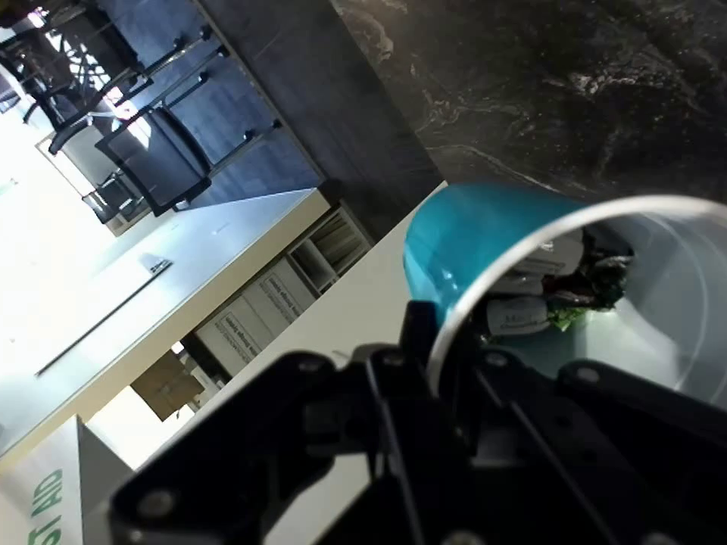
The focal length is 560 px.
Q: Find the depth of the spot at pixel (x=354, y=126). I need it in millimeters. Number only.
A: 2114
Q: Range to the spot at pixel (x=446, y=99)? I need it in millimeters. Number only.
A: 487
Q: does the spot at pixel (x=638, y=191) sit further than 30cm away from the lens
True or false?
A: true
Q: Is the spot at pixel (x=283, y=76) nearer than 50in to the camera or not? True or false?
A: false
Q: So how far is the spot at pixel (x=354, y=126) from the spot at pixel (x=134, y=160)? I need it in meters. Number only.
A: 1.549
